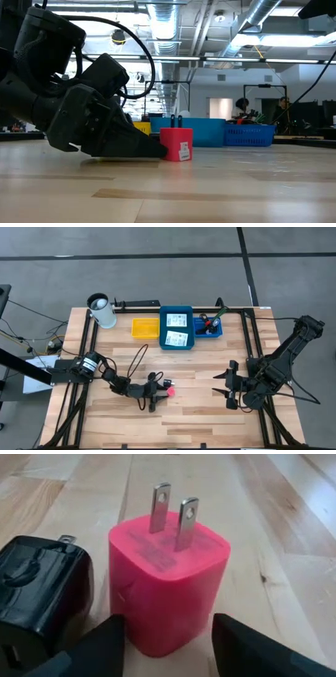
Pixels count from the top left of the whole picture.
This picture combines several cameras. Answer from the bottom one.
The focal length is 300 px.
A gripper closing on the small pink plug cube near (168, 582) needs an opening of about 3.8 cm.
